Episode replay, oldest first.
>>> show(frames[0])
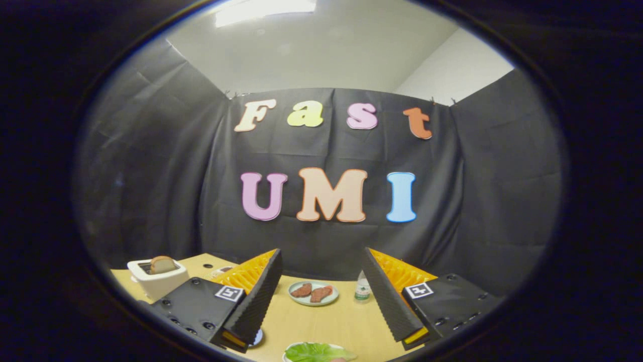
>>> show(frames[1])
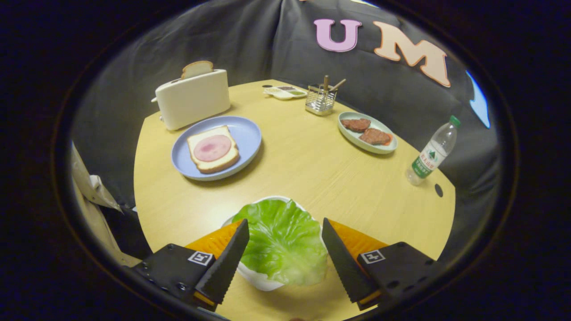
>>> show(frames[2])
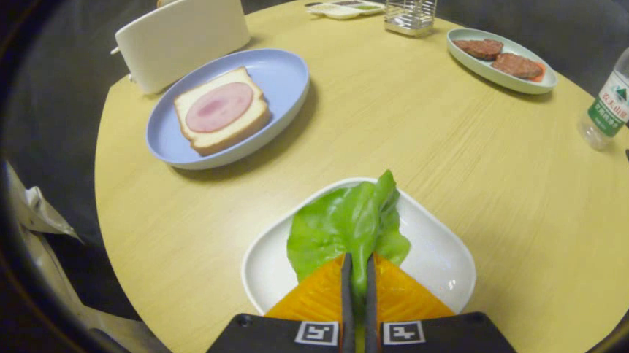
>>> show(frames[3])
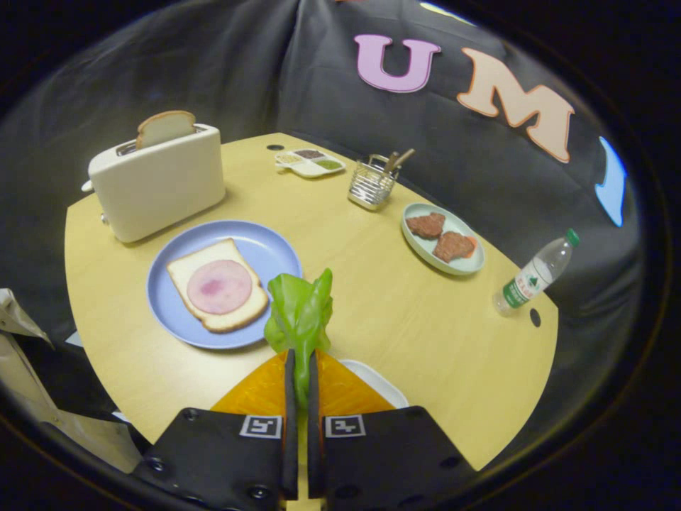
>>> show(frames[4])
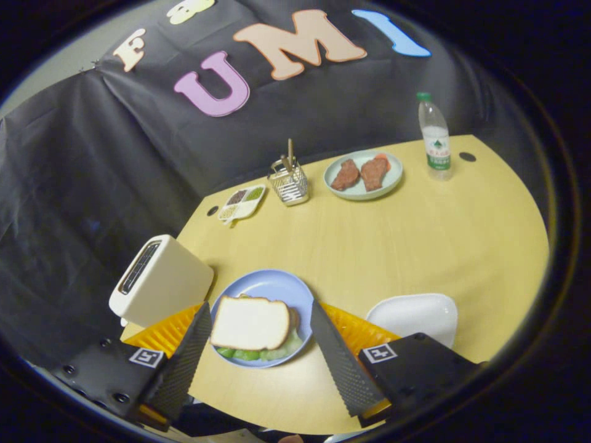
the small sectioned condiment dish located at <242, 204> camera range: 23.7 inches.
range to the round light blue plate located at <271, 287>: 13.2 inches.
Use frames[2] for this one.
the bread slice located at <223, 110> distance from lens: 9.0 inches.
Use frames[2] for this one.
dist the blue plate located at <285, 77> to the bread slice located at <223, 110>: 3.6 inches.
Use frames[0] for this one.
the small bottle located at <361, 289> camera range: 18.2 inches.
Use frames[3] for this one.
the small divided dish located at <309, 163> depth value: 21.4 inches.
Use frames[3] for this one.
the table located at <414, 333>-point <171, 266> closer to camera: Point <171, 266>.
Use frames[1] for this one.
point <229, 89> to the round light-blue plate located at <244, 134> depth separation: 10.9 inches.
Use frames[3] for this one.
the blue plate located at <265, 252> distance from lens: 12.5 inches.
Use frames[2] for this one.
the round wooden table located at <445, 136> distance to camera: 8.1 inches.
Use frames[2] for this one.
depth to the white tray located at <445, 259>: 5.6 inches.
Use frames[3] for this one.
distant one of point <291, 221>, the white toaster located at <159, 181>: Point <291, 221>.
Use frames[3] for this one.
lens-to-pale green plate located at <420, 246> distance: 15.6 inches.
